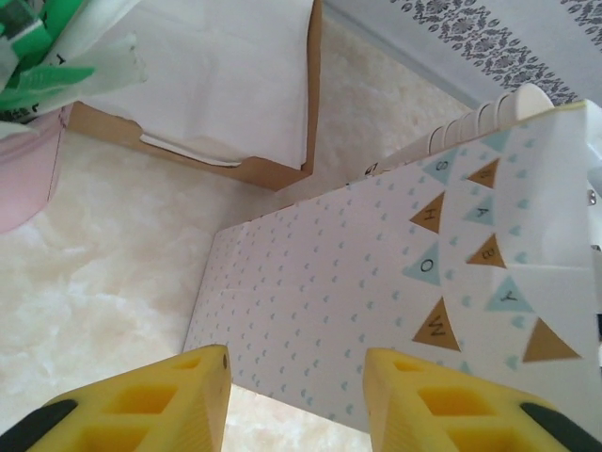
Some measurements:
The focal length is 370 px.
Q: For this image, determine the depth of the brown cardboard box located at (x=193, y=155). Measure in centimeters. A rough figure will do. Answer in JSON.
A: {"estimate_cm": 29}
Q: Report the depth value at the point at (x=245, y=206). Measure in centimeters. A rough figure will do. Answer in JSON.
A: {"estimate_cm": 35}
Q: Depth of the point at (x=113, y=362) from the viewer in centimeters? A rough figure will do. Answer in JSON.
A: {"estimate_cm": 26}
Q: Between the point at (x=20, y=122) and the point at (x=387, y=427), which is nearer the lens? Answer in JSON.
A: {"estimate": "point at (x=387, y=427)"}
